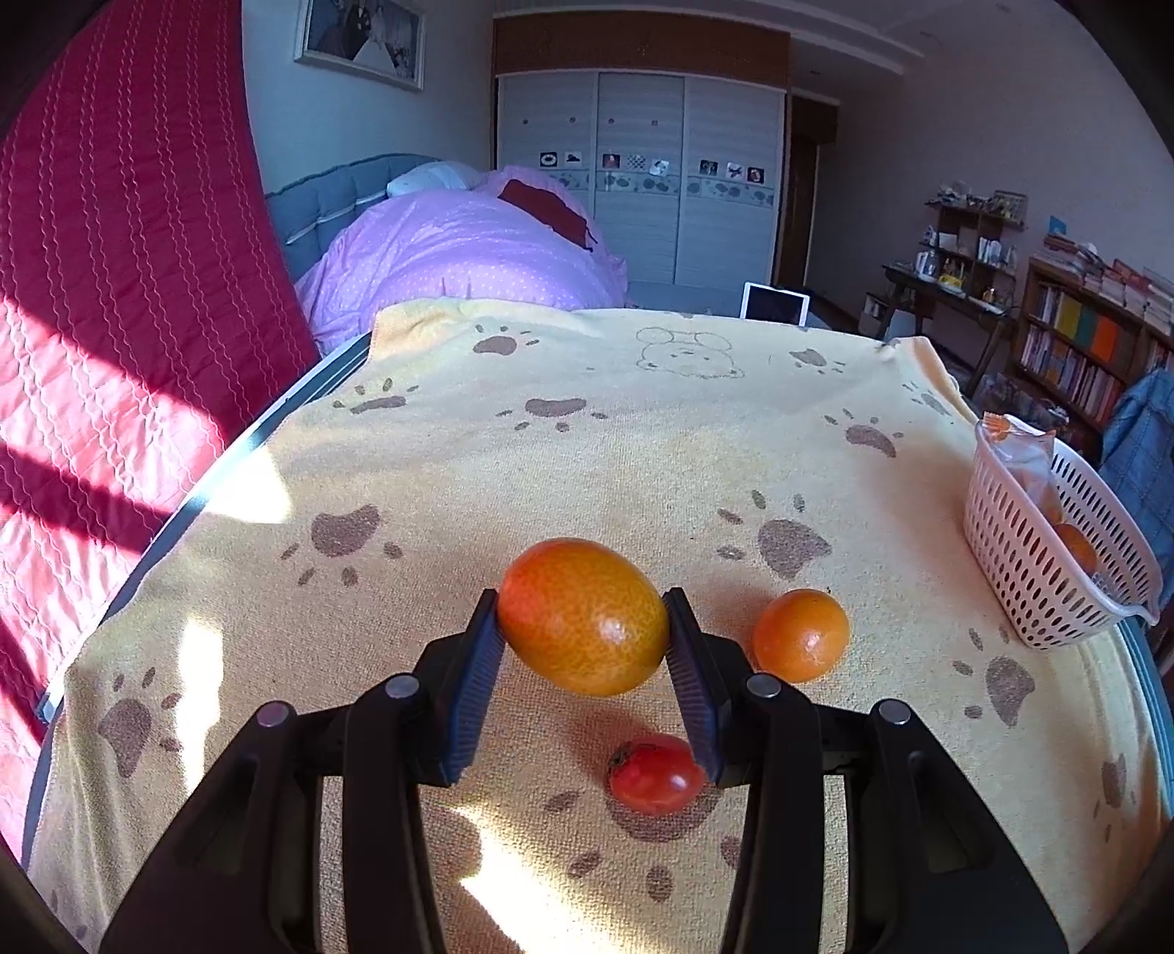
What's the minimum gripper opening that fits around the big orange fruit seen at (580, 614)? About 4.3 centimetres
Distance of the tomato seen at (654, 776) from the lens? About 11.4 centimetres
